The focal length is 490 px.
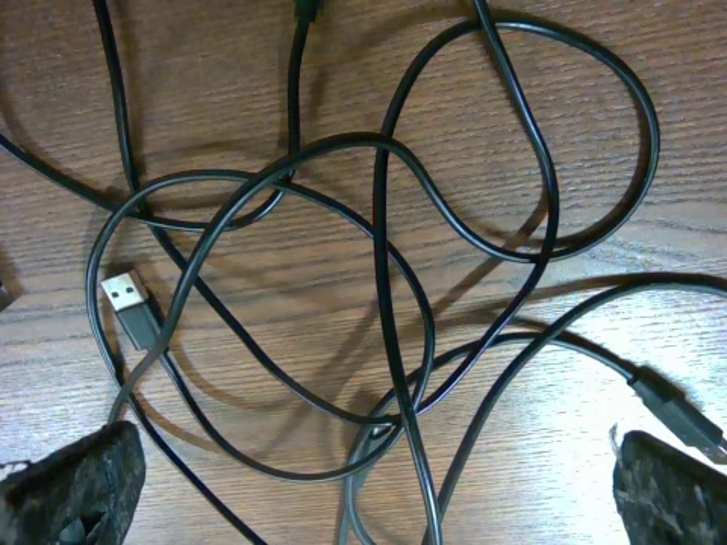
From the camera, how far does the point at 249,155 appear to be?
0.165m

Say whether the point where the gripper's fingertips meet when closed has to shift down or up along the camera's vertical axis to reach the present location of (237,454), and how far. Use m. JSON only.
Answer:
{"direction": "down", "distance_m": 0.043}

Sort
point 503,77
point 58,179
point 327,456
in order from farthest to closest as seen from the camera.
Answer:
1. point 327,456
2. point 58,179
3. point 503,77

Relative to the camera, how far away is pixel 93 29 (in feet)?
0.507

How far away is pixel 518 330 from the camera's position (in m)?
0.181

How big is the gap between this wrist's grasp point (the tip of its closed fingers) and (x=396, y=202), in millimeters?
93

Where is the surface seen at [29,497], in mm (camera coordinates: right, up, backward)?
(-45, -30, -67)

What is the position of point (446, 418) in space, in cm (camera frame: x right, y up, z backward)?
(3.4, -5.9, -19.7)

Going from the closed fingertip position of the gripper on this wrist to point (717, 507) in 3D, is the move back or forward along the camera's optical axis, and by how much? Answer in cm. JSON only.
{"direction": "back", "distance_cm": 2.9}

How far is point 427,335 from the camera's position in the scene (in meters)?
0.179

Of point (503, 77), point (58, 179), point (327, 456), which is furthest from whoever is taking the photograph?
point (327, 456)

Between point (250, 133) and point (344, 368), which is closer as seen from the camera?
point (250, 133)

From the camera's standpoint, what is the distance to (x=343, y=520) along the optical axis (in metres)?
0.222

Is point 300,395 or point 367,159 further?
point 300,395

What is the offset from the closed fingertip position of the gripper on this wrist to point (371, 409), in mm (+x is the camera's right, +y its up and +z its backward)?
(0, -21, -104)

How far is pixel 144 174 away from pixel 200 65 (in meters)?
0.042

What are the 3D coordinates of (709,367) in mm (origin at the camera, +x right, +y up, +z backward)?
(132, -36, -180)

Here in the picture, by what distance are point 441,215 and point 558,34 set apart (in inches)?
2.55

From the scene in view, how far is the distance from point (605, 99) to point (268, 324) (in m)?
0.139

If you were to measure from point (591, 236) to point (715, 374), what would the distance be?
0.078m

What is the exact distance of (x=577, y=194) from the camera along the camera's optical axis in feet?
0.527

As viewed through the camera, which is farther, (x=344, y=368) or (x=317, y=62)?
(x=344, y=368)

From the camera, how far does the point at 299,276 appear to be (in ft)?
0.589

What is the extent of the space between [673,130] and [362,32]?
0.102 metres

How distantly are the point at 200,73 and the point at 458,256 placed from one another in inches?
4.07

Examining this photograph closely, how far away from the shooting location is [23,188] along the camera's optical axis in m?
0.176

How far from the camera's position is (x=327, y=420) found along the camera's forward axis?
0.202 metres
